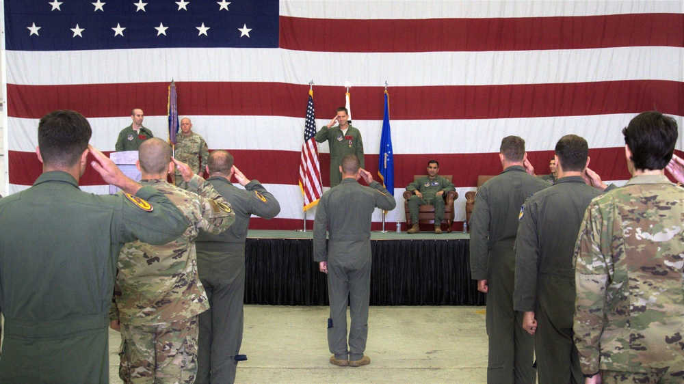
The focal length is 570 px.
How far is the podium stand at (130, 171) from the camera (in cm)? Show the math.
Endpoints: (116, 151), (116, 193)
Actual size: about 36.9 cm
Size in pixels = 193 - 151 = 42 px
Distance = focal length * actual size / size in pixels = 570 * 36.9 / 42 = 500.8 cm
